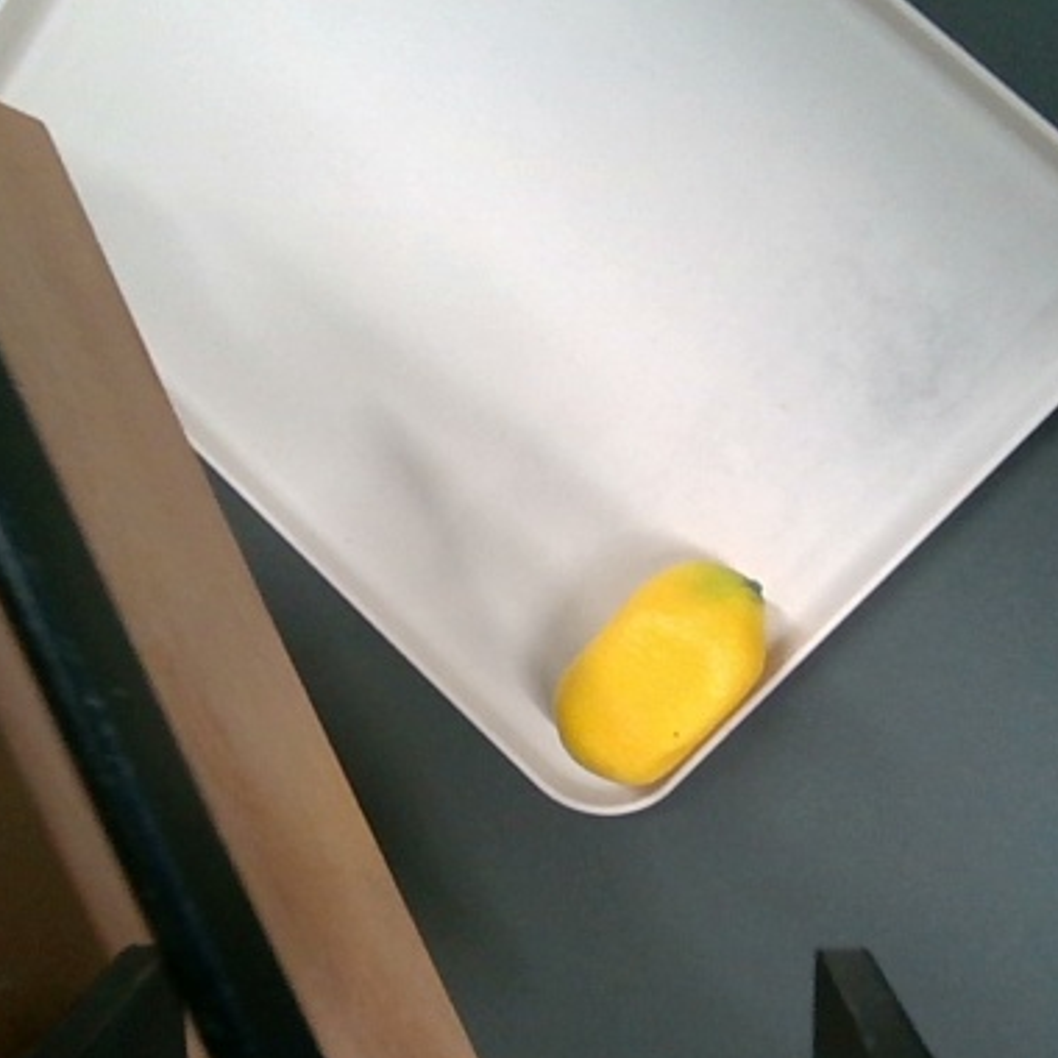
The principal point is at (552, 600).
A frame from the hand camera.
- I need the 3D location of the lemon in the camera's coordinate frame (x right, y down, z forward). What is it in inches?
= (1.4, 0.7, 13.1)
